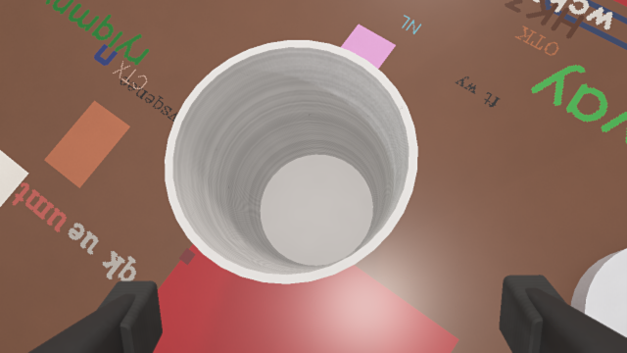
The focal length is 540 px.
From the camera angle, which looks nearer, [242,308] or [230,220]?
[230,220]

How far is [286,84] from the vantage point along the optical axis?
224mm

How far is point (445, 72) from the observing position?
28.9 cm

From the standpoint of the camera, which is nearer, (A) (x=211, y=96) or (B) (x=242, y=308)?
(A) (x=211, y=96)

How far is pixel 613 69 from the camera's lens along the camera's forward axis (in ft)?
0.91

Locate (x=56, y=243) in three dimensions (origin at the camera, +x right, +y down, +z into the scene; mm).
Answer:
(-138, 36, 289)

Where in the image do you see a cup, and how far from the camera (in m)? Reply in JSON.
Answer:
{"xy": [291, 162], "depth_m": 0.281}

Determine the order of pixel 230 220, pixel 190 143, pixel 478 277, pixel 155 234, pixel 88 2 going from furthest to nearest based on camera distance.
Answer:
pixel 88 2
pixel 155 234
pixel 478 277
pixel 230 220
pixel 190 143

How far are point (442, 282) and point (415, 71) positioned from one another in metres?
0.11

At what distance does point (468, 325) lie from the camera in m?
0.25

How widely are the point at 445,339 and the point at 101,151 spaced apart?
208 mm

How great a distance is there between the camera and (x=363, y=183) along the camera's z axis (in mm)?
273

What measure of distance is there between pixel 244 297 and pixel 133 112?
0.12 meters

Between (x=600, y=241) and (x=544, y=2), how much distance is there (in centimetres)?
13.3

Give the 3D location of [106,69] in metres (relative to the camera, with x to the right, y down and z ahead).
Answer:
(-0.122, -0.063, 0.316)

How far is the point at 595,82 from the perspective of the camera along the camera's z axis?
0.911ft

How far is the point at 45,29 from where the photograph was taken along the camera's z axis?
32.9 centimetres

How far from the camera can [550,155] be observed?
0.27 meters
